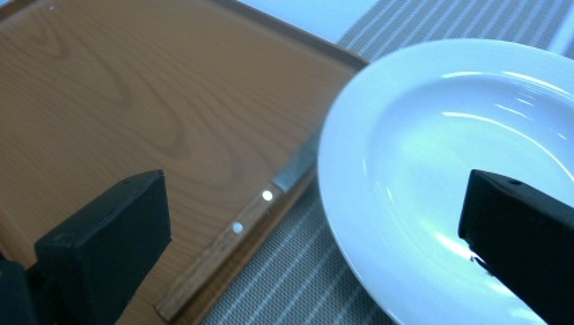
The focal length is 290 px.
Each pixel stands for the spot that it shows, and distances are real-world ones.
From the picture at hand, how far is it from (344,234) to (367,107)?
8.8cm

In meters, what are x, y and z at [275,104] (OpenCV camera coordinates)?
(-0.008, -0.046, 0.232)

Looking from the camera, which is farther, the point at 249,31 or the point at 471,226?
the point at 249,31

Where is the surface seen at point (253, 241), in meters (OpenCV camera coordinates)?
(-0.019, 0.048, 0.180)

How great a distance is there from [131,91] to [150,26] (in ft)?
0.274

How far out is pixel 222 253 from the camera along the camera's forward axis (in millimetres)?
179

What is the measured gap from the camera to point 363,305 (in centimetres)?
16.2

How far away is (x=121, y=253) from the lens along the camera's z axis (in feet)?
0.217

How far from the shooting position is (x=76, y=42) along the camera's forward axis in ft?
0.930

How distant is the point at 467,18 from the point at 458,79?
4.42 inches

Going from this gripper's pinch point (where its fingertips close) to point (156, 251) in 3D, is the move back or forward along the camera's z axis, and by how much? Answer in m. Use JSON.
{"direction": "back", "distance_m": 0.031}

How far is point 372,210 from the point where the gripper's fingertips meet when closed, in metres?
0.068

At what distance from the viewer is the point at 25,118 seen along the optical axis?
242mm

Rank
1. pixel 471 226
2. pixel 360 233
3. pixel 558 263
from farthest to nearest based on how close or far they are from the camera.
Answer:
1. pixel 360 233
2. pixel 471 226
3. pixel 558 263

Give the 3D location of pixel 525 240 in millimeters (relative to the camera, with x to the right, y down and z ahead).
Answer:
(56, 18, 68)

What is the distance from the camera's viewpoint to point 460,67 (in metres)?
0.206

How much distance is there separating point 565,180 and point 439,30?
0.529 ft

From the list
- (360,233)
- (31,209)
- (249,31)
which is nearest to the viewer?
(360,233)

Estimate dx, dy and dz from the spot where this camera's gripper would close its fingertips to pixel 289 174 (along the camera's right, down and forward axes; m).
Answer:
(-0.007, -0.001, 0.090)

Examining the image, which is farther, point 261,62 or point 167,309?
point 261,62

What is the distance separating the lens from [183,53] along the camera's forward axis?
26.5 centimetres

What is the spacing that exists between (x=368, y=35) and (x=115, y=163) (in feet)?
0.786

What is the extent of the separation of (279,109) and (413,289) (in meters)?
0.151

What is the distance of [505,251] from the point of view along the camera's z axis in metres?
0.074

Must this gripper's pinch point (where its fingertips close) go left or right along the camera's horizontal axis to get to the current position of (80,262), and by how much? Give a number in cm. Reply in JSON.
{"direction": "left", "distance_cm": 4.8}

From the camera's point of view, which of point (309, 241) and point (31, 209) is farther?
point (31, 209)

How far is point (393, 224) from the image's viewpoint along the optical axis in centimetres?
17.2
